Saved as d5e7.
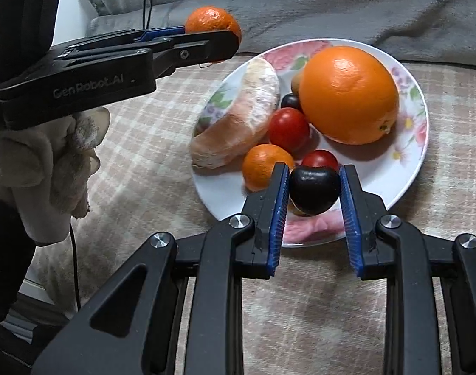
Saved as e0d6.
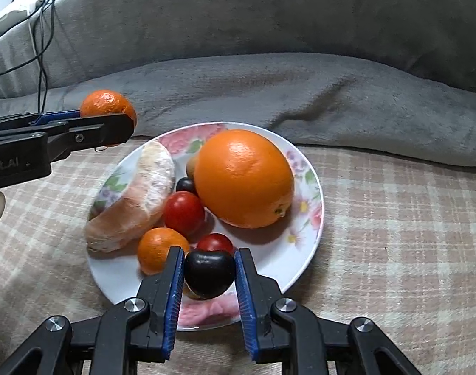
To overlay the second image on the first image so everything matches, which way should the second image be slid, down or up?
up
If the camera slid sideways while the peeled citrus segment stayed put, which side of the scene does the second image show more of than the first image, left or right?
right
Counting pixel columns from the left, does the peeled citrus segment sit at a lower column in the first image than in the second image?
no
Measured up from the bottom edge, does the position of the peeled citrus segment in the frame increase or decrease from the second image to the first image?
increase
